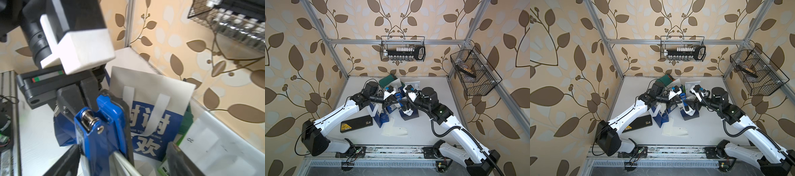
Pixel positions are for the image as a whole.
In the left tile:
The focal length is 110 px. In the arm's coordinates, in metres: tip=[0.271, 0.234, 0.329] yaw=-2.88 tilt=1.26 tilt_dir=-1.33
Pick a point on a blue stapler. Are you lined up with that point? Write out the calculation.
Blue stapler: at (96, 135)
Going straight down, the gripper lands at: (122, 150)
Offset right in the picture ≈ -0.019 m
Offset up in the picture ≈ 0.001 m
Picture right, in the arm's axes = (cos(yaw), sin(yaw)) = (cos(-2.88), sin(-2.88)) = (-0.966, -0.259)
Picture up, in the arm's axes = (-sin(yaw), cos(yaw)) = (0.259, -0.966)
Move = offset right × picture right + offset up × picture up = -0.019 × (-0.966, -0.259) + 0.001 × (0.259, -0.966) = (0.019, 0.004) m
Goal = tip + move = (0.271, 0.234) + (0.019, 0.004) = (0.290, 0.238) m
Distance to move = √(0.019² + 0.004²) = 0.019 m
Lined up (within 0.02 m)? 0.019 < 0.02, so yes
